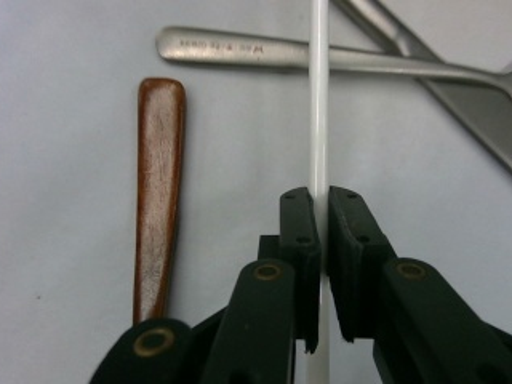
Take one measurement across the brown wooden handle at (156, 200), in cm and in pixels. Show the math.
Real size ~ 1.3 cm
Edges: (138, 200), (176, 201)
Size in the image = sqrt((176 - 138)**2 + (201 - 200)**2) = 38 px
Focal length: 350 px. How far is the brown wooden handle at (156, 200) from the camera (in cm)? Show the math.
Depth = focal length * real size / size in the image = 350 * 1.3 / 38 = 12.0 cm
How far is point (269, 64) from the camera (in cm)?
12.6
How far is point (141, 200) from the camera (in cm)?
11.8
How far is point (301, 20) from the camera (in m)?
0.132
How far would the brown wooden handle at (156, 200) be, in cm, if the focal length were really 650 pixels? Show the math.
Depth = focal length * real size / size in the image = 650 * 1.3 / 38 = 22.2 cm
